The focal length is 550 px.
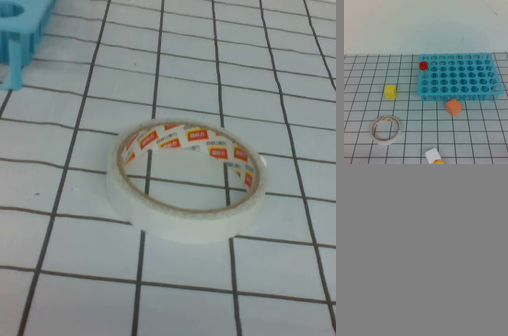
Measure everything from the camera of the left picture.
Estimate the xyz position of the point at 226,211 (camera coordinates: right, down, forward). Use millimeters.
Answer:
(31, 23, 292)

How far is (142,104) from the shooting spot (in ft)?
1.28

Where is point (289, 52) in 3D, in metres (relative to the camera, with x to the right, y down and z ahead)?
(0.107, -0.101, 0.493)

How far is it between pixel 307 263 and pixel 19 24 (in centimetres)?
21.9

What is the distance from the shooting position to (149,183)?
32.4cm

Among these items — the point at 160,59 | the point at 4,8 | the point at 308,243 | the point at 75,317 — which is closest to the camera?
the point at 75,317

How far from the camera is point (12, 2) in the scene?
0.36 m

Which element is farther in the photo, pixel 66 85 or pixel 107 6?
pixel 107 6

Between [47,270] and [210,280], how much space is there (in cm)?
7.9

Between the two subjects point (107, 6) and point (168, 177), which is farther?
point (107, 6)

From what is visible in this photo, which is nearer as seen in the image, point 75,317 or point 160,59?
point 75,317

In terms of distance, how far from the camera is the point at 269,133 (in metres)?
0.39

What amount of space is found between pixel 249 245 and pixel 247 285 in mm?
29

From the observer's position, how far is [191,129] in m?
0.35

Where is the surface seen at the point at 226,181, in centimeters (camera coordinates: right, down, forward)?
(3.6, 0.8, 33.8)

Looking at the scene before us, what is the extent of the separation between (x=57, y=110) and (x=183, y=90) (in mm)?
97

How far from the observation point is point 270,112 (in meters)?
0.41

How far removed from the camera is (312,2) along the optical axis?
595 mm

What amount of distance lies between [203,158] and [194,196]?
0.120 feet

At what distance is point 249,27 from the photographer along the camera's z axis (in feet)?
1.71

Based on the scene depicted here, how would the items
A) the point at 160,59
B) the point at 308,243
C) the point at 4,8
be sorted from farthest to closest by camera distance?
1. the point at 160,59
2. the point at 4,8
3. the point at 308,243

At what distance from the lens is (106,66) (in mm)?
420

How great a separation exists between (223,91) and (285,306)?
19.7 cm
